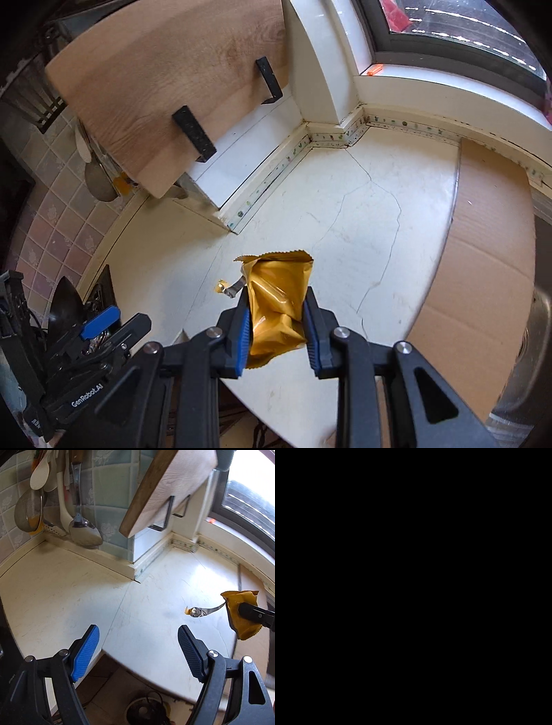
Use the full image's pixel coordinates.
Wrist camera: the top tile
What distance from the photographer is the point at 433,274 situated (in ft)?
0.63

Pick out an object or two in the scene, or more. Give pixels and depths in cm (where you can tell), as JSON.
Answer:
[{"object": "wooden board", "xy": [165, 86], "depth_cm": 15.3}, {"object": "dark-framed window", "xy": [455, 31]}, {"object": "crumpled yellow wrapper", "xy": [276, 310], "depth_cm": 10.0}]

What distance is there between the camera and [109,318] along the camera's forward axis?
6.54 inches

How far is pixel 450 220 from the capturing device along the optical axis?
0.21 m

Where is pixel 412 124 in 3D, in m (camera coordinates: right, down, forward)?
(0.275, -0.228, 0.317)

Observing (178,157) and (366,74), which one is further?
(366,74)

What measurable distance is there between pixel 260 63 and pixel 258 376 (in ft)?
1.36

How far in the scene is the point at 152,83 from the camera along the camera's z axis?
5.43 inches

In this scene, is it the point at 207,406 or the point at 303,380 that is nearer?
the point at 207,406

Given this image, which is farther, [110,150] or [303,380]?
[303,380]

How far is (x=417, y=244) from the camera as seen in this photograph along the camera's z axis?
8.68 inches

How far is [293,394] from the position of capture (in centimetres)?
18.7

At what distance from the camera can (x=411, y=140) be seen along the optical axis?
12.38 inches

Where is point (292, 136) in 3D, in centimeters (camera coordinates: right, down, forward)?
(3.1, -20.2, 39.2)

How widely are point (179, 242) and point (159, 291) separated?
4.49 inches

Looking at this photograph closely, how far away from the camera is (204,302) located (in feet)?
1.01

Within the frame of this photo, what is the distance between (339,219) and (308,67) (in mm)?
269

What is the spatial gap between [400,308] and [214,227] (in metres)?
0.34
